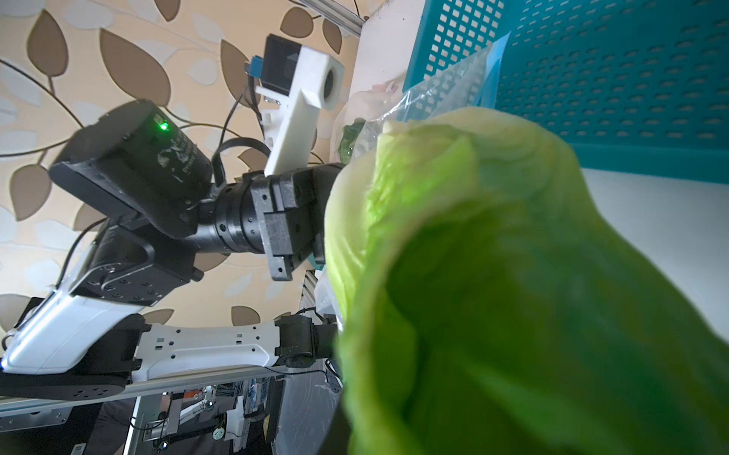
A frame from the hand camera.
From the camera, how far is point (300, 198) in mm? A rough figure will do.
174 mm.
Tell me how far into the scene point (651, 222) sits, measured from the camera. Answer in mm. A rough figure will do.
195 mm.
Say whether point (289, 153) sits closer to the lens than point (291, 419) does. Reply YES or NO.
YES.
How far is point (319, 66) from where the picture was taken in mm? A rough figure will do.
171 mm.
Depth of point (210, 422) from the viewer in mm? A rough figure will do.
1251 mm.
I want to know how far point (310, 334) is from the camera. Answer in mm. A rough figure will do.
526 mm.
